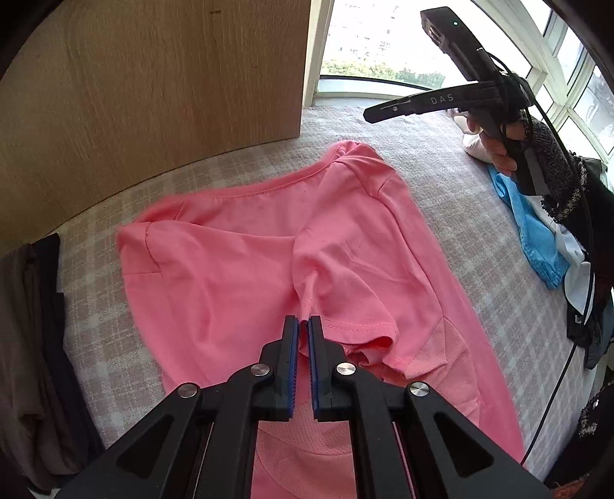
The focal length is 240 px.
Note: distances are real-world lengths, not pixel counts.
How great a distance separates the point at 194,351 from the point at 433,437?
0.133m

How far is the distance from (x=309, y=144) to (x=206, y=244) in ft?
0.545

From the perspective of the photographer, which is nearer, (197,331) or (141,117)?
(197,331)

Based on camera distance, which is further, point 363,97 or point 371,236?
point 363,97

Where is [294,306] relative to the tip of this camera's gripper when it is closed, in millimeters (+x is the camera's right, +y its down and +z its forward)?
(-5, -6, 17)

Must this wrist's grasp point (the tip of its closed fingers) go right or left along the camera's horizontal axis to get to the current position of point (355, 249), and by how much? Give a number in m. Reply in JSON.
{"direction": "right", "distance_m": 0.039}

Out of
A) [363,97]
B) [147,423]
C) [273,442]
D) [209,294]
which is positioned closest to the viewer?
[147,423]

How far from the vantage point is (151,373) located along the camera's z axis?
0.128m

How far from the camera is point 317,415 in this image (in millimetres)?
65

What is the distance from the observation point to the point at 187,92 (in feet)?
0.542

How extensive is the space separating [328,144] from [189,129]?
0.158 metres

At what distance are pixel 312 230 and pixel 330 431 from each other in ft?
0.453

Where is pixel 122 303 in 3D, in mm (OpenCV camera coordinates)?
(-145, 33, 147)

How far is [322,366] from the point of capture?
81 millimetres

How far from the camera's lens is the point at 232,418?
5.4 cm

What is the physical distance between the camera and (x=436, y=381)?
0.421 ft

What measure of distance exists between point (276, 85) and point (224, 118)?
66mm

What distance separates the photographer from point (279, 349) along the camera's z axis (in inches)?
3.63

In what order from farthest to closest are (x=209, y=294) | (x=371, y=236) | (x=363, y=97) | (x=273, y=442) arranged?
(x=363, y=97)
(x=371, y=236)
(x=209, y=294)
(x=273, y=442)

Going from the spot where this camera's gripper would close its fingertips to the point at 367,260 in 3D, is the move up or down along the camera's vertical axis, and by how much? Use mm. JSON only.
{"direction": "up", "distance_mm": 35}

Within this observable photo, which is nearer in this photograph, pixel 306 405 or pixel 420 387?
pixel 420 387

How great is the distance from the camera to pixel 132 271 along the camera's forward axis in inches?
5.54

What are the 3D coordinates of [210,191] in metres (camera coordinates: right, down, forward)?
(-0.080, -0.060, 0.186)

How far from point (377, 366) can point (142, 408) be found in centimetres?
16.9

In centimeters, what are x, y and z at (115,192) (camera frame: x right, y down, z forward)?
(-20.5, -7.5, 19.0)

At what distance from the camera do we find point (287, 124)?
9.37 inches

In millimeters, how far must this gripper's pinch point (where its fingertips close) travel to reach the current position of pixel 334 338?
22
